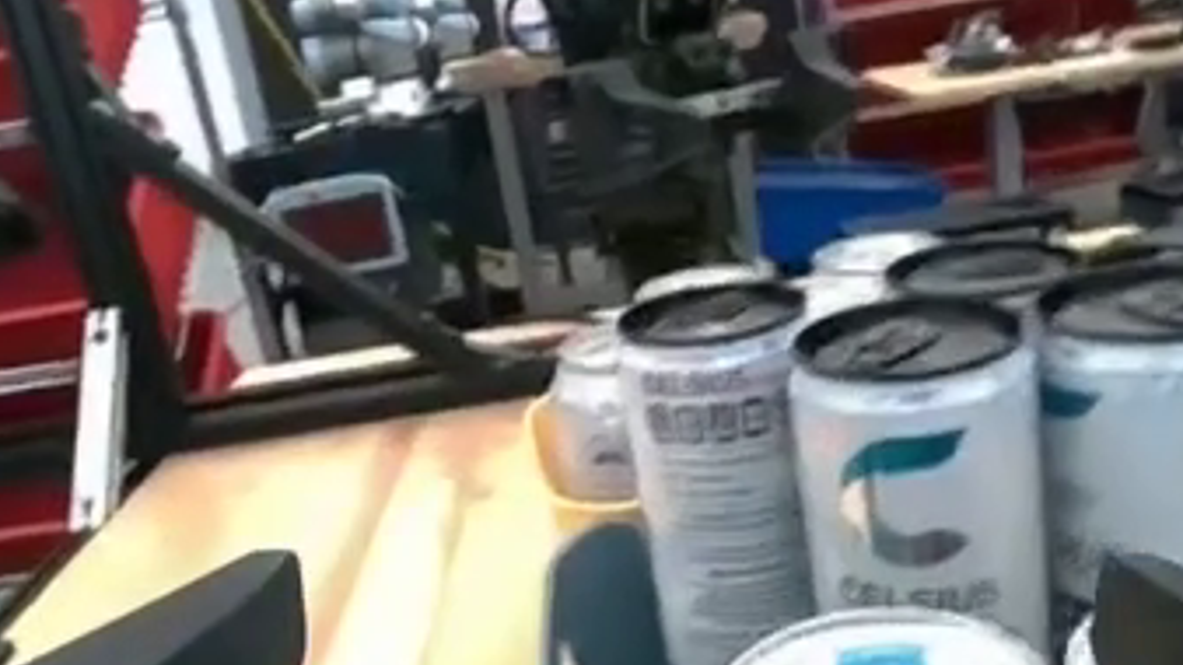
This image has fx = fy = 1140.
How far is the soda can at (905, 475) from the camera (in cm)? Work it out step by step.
Actual size ~ 5.3 cm
Endpoints: (800, 482), (1037, 468)
Apparent size = sqrt((1037 - 800)**2 + (482 - 468)**2) = 237 px
Distance = focal length * actual size / apparent size = 1140 * 5.3 / 237 = 25.5 cm
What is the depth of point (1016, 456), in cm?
25.4
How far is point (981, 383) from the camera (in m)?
0.247
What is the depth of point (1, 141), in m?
1.605
